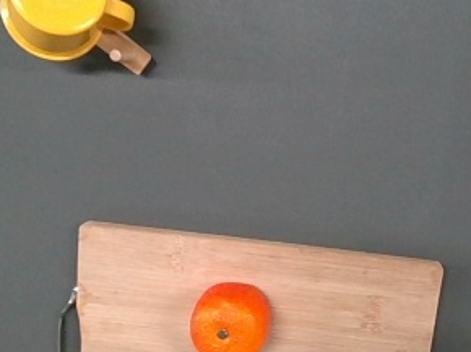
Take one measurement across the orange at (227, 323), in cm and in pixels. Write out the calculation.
True size ≈ 6.7 cm
Endpoints: (190, 323), (270, 323)
Size in pixels = 270 − 190 = 80 px
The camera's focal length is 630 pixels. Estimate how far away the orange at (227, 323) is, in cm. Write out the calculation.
Distance = focal length × true size ÷ size in pixels = 630 × 6.7 ÷ 80 = 52.8 cm
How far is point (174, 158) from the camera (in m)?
0.56
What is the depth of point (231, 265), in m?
0.57
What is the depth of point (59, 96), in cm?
55.5
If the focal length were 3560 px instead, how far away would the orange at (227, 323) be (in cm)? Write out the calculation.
Distance = focal length × true size ÷ size in pixels = 3560 × 6.7 ÷ 80 = 298.1 cm
